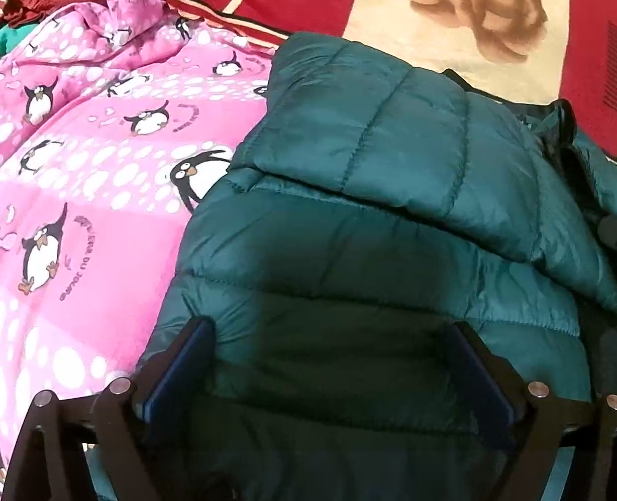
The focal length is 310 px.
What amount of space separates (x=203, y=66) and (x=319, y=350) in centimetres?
34.8

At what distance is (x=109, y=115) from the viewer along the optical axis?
22.2 cm

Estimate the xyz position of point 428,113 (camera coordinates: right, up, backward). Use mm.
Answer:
(63, 73, -145)

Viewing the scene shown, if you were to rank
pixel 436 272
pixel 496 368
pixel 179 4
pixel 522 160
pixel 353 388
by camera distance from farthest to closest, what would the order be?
pixel 179 4
pixel 522 160
pixel 436 272
pixel 353 388
pixel 496 368

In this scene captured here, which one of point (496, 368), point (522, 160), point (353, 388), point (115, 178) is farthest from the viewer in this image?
point (115, 178)

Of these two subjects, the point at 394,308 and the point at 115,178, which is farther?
the point at 115,178

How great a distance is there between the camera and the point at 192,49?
1.016 feet

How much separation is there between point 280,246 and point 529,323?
11.0 centimetres

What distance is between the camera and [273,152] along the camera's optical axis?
5.20 inches

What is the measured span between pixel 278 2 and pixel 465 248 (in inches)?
13.28

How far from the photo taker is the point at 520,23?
0.725 feet

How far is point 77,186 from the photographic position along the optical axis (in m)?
0.16

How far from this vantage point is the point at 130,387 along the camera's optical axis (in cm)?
6.6

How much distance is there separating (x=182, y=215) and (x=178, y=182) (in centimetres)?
2.8

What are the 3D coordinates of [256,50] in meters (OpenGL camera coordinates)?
(-0.064, 0.231, -0.303)

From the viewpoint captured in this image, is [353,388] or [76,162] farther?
[76,162]

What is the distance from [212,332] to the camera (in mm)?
97

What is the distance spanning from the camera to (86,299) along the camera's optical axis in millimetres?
111

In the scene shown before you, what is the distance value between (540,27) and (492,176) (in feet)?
1.01

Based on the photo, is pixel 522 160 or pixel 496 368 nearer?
pixel 496 368

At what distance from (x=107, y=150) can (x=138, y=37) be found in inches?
8.31

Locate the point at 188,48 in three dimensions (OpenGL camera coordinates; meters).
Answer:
(-0.157, 0.253, -0.310)

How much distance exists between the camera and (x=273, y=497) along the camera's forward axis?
67 millimetres
